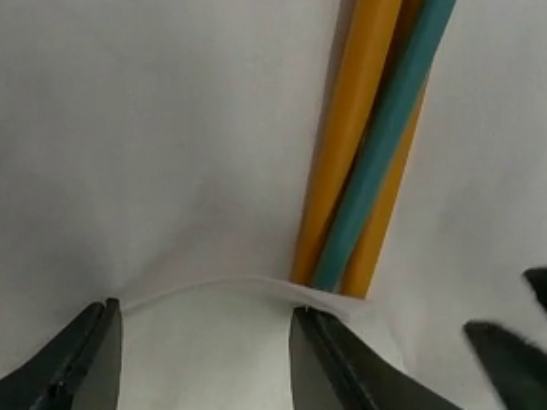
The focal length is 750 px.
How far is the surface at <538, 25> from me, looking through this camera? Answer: about 17.9 cm
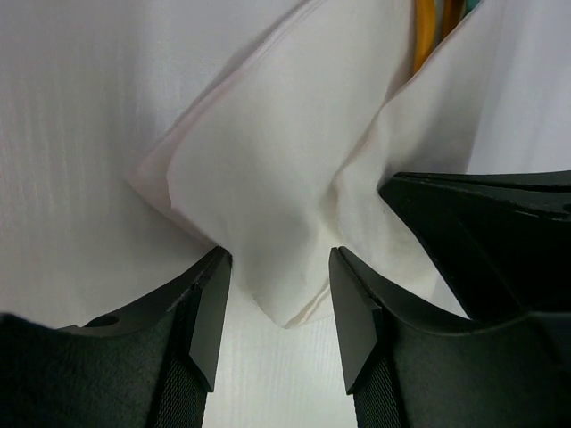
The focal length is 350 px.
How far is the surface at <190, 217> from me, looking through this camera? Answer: about 13.9 cm
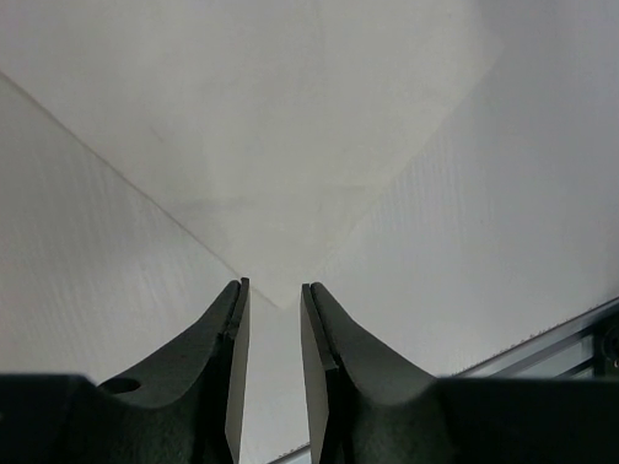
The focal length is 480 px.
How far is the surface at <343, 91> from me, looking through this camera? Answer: about 25.2 cm
